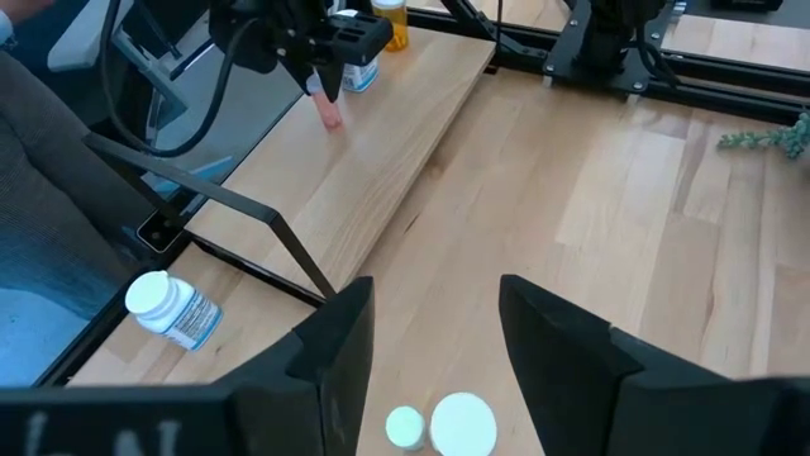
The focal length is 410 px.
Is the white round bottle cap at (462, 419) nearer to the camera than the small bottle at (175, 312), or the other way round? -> white round bottle cap
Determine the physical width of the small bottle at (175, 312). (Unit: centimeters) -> 4.8
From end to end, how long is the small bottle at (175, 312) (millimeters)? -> 88
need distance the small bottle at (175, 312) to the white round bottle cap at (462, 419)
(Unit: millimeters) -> 265
